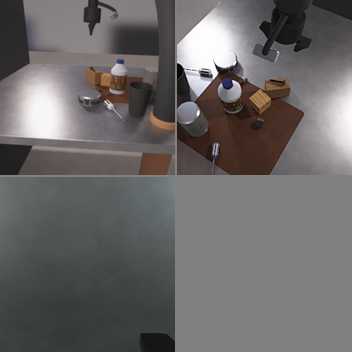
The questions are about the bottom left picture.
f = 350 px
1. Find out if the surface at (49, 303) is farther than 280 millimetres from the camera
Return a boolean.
True
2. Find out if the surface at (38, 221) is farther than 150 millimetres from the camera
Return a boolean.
True
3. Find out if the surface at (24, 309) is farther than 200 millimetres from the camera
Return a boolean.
True
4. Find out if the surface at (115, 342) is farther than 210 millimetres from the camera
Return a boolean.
True
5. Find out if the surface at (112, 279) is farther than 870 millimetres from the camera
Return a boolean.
False
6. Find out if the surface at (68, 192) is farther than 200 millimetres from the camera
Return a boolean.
True
